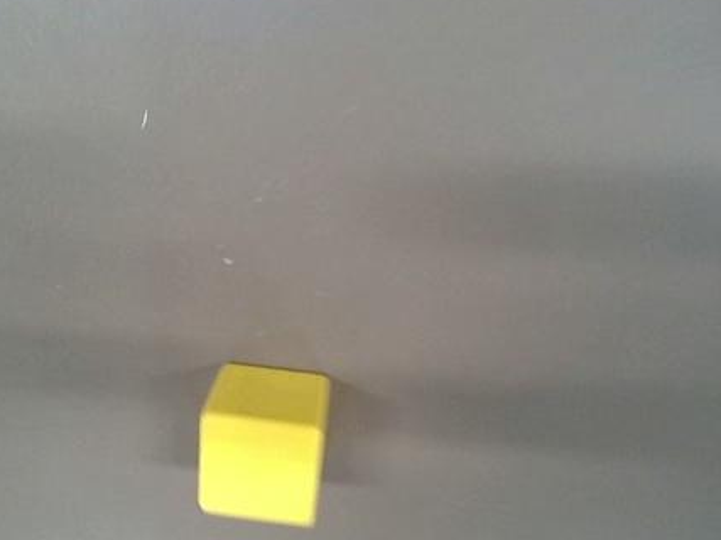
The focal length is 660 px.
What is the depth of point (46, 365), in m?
0.31
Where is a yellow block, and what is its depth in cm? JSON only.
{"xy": [264, 414], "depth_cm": 26.2}
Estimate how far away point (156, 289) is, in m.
0.29
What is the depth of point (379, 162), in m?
0.26
